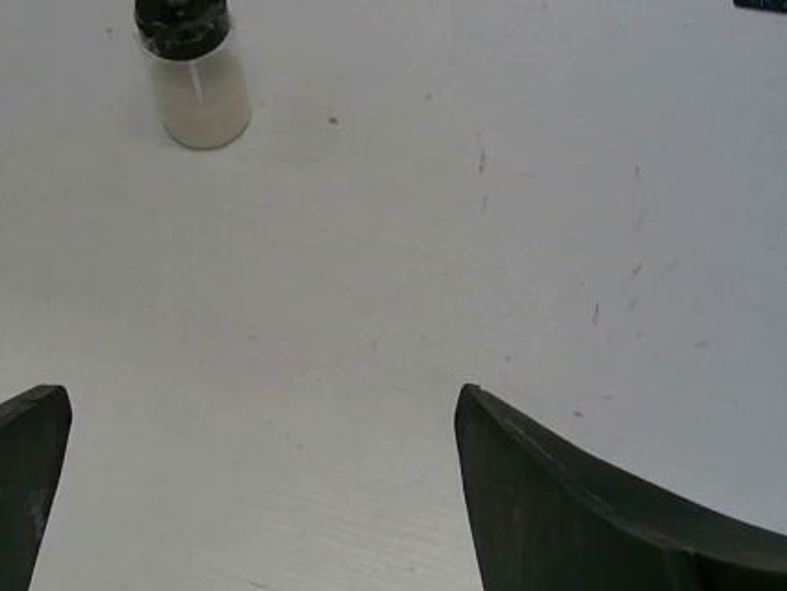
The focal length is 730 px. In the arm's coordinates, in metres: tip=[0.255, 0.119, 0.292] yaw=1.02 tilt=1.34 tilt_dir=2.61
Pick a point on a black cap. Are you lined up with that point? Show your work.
Black cap: pixel (191, 47)
Going straight down, the gripper lands at: (322, 576)
Error right in the image ≈ -0.071 m
Error up in the image ≈ 0.297 m
Image right, in the arm's axes = (cos(yaw), sin(yaw)) = (cos(1.02), sin(1.02)) = (0.523, 0.852)
Image up, in the arm's axes = (-sin(yaw), cos(yaw)) = (-0.852, 0.523)
Move = error right × image right + error up × image up = -0.071 × (0.523, 0.852) + 0.297 × (-0.852, 0.523) = (-0.290, 0.095) m
New position = tip + move = (0.255, 0.119) + (-0.290, 0.095) = (-0.035, 0.214) m
Distance to move = √((-0.290)² + 0.095²) = 0.305 m
Lined up (within 0.02 m)? 0.305 ≥ 0.02, so no
